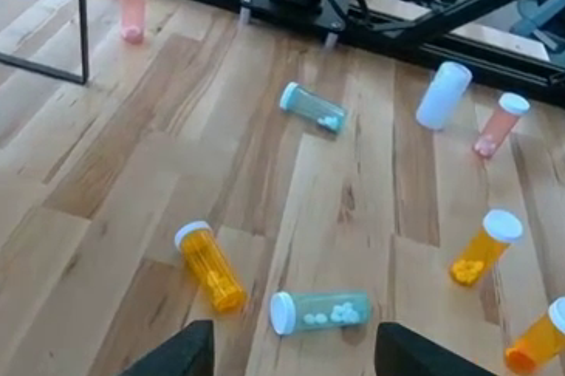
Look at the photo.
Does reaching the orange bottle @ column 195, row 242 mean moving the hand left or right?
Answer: left
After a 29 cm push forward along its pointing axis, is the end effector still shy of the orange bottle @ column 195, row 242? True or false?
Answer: false
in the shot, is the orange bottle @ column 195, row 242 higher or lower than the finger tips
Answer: higher
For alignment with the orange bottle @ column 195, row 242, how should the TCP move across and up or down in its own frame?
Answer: left: 5.4 cm, then down: 5.0 cm
